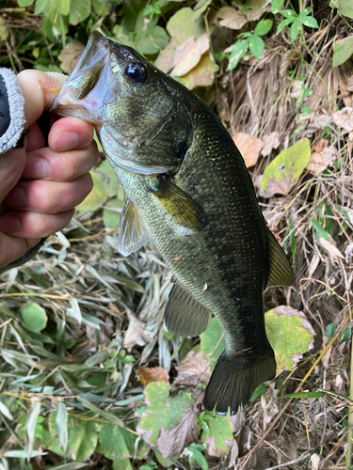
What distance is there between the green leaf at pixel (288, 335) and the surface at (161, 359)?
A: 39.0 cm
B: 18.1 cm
B
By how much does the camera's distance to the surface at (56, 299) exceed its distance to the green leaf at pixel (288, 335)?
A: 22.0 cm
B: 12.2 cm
B
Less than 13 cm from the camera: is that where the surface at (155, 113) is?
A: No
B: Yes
A
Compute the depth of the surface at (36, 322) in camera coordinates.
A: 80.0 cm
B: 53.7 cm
B
